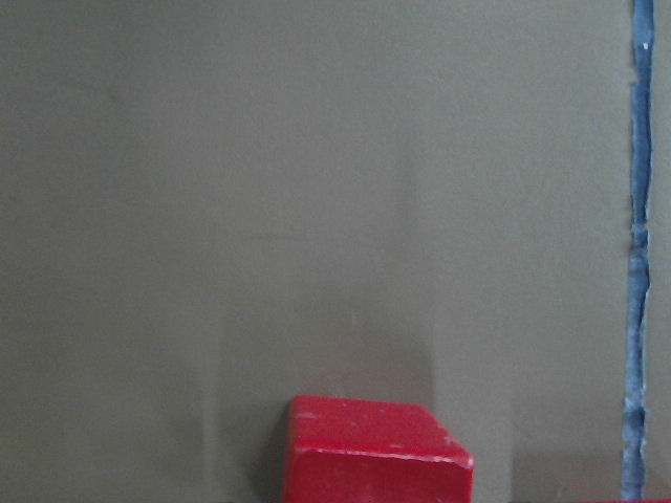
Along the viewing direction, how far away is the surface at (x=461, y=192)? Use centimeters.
18.5
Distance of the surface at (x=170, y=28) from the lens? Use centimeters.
17.7
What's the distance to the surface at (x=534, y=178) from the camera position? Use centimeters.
18.7
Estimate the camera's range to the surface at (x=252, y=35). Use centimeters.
18.0
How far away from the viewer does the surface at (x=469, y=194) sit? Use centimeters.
18.5
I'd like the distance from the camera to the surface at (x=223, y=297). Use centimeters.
17.5
